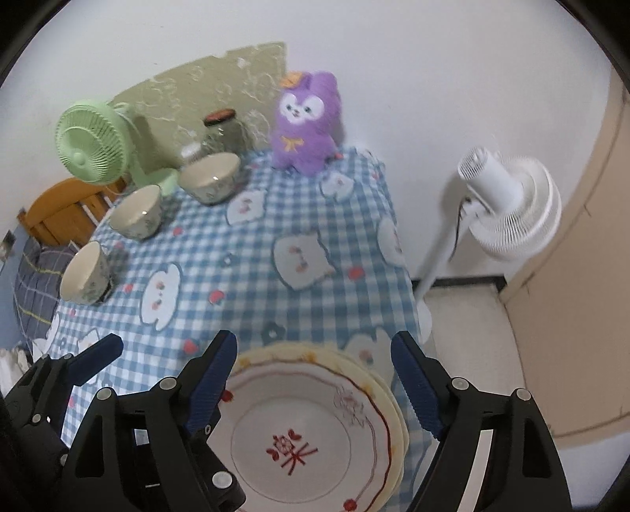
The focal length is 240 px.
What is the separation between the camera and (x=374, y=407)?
0.604ft

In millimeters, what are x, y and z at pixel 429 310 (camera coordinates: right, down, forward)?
(549, 187, 1045)

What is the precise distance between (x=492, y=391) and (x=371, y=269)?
1.031 m

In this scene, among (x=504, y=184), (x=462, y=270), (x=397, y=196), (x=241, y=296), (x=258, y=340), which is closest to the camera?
(x=258, y=340)

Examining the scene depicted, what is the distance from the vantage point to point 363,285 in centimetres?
31.0

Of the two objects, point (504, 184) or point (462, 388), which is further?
point (504, 184)

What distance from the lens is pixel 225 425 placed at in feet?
0.615

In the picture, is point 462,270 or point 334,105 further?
point 462,270

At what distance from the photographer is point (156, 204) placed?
353 millimetres

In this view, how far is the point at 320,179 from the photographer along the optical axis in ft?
1.474

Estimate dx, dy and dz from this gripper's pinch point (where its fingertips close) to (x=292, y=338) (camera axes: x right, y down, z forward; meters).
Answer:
(-0.025, 0.043, 0.145)

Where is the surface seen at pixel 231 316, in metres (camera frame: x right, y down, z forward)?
(-0.105, 0.058, 0.295)

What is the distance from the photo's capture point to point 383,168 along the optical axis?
1.906 feet

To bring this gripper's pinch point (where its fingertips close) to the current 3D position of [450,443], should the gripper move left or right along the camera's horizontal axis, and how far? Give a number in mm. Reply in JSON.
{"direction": "right", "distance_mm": 37}

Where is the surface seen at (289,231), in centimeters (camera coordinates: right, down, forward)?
(-3.8, -6.1, 37.7)

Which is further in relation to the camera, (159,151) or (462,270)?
(462,270)

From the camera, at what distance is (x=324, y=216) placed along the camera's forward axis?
393 millimetres

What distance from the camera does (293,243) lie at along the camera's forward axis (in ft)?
1.180

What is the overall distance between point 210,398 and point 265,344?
196mm

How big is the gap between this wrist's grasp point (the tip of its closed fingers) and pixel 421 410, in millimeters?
70

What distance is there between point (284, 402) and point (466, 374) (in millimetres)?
1020

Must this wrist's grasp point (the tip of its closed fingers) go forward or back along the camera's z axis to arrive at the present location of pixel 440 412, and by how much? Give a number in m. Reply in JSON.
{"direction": "back", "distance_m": 0.067}

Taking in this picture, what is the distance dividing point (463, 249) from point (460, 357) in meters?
0.484

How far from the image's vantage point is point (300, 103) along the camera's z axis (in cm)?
38.1

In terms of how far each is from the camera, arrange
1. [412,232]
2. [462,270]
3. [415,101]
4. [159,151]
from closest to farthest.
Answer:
[415,101]
[159,151]
[412,232]
[462,270]

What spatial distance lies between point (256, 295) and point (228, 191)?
21.4cm

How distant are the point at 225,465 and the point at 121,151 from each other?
1.711ft
